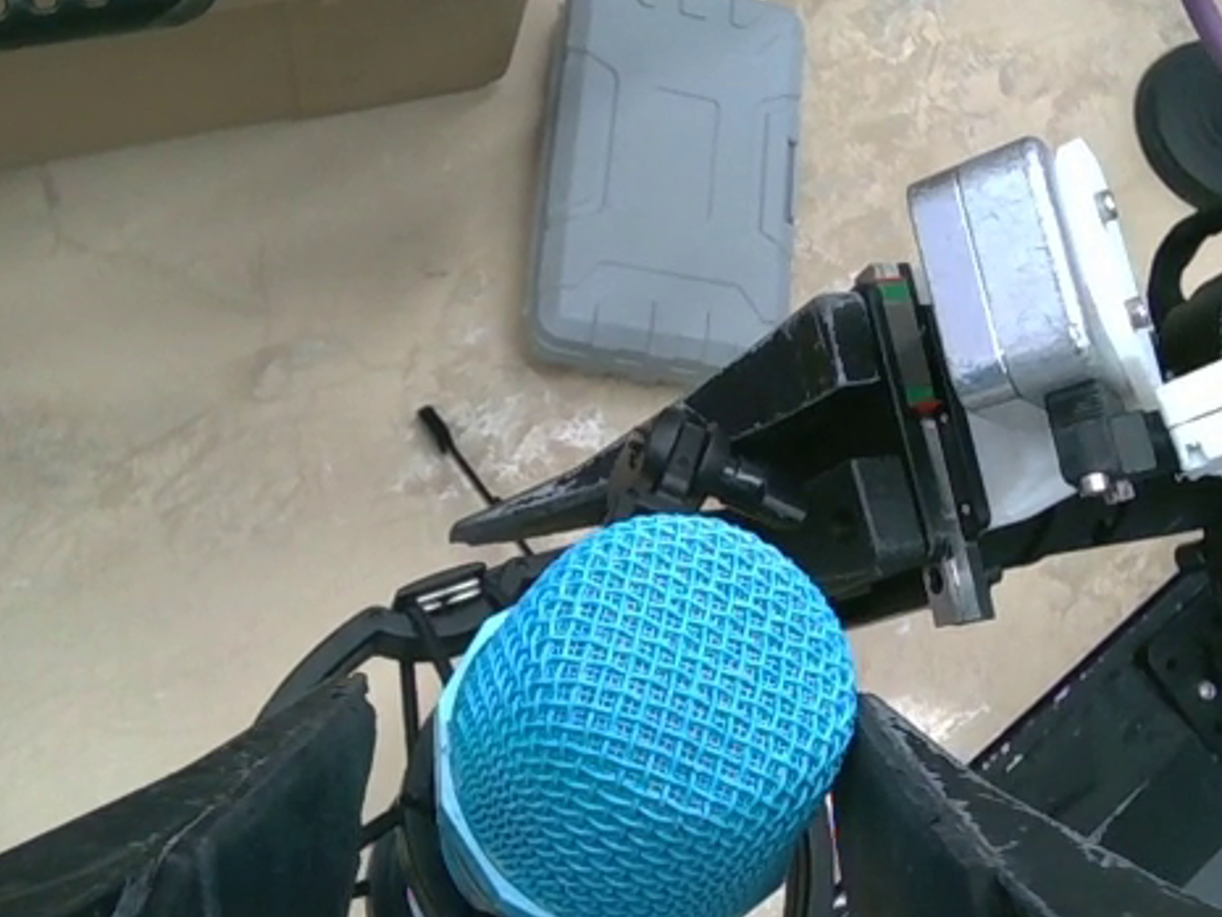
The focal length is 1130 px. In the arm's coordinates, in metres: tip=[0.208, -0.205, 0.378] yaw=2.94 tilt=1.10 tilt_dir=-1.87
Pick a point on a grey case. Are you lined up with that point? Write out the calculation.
Grey case: at (674, 98)
Going straight down, the gripper lands at: (603, 707)
Error right in the image: about 0.078 m
Error up in the image: about 0.314 m
Image right, in the arm's axes = (cos(yaw), sin(yaw)) = (cos(2.94), sin(2.94)) = (-0.980, 0.200)
Image up, in the arm's axes = (-sin(yaw), cos(yaw)) = (-0.200, -0.980)
Move = error right * image right + error up * image up = 0.078 * (-0.980, 0.200) + 0.314 * (-0.200, -0.980) = (-0.139, -0.292) m
Goal = tip + move = (0.208, -0.205) + (-0.139, -0.292) = (0.069, -0.497) m
Length of the move = sqrt((-0.139)^2 + (-0.292)^2) = 0.323 m
Lined up (within 0.02 m)? 0.323 >= 0.02, so no
